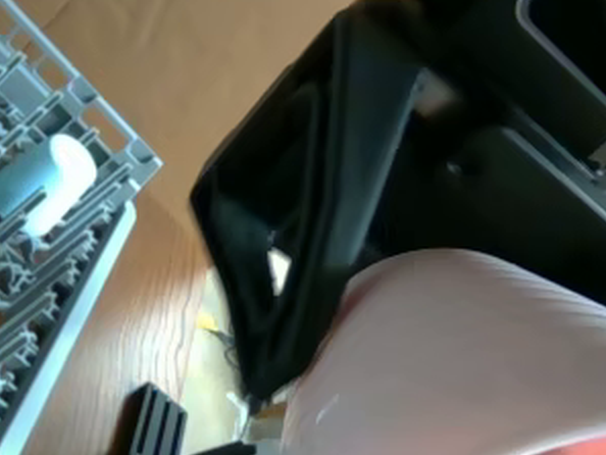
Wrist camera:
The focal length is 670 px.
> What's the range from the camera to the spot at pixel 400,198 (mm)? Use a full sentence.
The spot at pixel 400,198 has a depth from the camera of 162 mm.
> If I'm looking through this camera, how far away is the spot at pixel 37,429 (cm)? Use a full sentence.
The spot at pixel 37,429 has a depth from the camera of 54.5 cm.
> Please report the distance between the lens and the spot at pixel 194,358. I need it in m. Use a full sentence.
The spot at pixel 194,358 sits 0.814 m from the camera.
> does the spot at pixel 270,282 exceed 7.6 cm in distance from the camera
yes
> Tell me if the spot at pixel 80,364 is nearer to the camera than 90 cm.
yes
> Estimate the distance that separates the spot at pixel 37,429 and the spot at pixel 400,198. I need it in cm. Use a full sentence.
Taking depth into account, the spot at pixel 37,429 and the spot at pixel 400,198 are 49.1 cm apart.
